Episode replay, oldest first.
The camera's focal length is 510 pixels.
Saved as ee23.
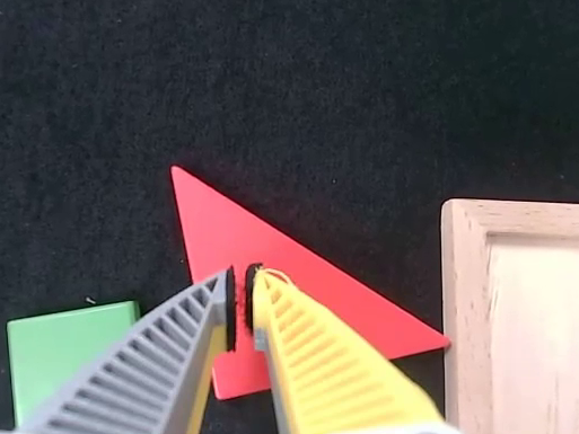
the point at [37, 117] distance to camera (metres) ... 0.151
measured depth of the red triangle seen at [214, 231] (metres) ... 0.142
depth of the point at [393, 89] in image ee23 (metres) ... 0.161
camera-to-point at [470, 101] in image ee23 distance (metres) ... 0.163
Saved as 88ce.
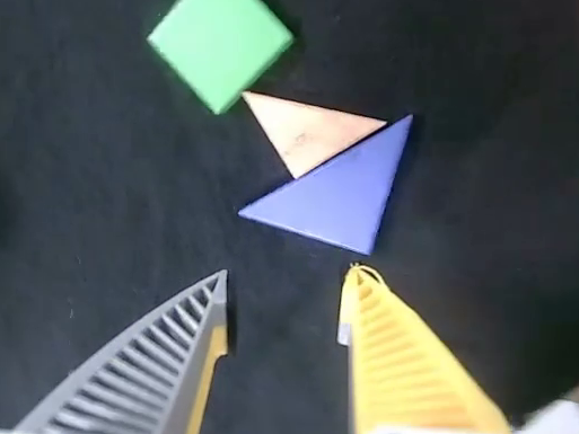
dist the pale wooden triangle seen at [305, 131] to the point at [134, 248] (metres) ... 0.080
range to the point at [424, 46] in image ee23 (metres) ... 0.164
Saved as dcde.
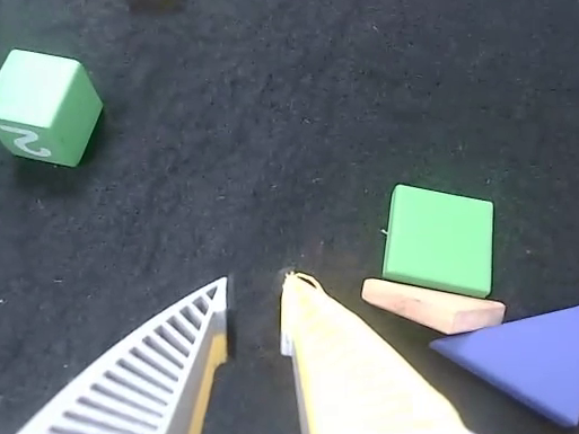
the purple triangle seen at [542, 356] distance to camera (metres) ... 0.164
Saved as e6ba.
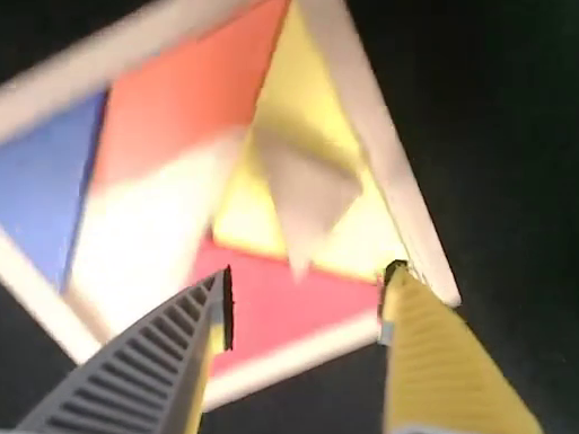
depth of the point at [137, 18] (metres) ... 0.119
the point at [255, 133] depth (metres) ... 0.134
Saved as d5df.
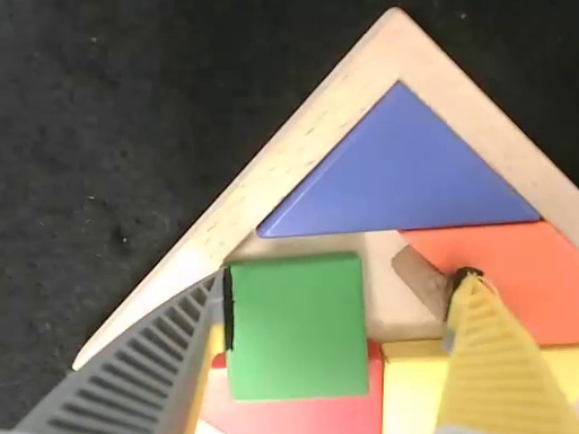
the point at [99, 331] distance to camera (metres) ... 0.135
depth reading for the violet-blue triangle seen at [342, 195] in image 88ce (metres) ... 0.170
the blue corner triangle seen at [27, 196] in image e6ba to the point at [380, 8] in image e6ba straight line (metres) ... 0.103
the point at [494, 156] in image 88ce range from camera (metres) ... 0.164
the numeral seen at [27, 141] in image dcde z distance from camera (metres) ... 0.176
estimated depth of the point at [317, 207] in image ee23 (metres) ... 0.154
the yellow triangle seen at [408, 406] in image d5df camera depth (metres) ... 0.143
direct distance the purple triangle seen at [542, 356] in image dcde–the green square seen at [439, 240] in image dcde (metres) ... 0.046
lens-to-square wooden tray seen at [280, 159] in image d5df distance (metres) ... 0.113
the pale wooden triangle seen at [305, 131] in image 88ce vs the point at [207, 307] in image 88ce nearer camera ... point at [207, 307] in image 88ce
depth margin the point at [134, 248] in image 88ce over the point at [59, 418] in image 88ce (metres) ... 0.110
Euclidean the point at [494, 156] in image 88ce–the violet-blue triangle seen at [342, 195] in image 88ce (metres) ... 0.048
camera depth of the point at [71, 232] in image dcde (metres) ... 0.179
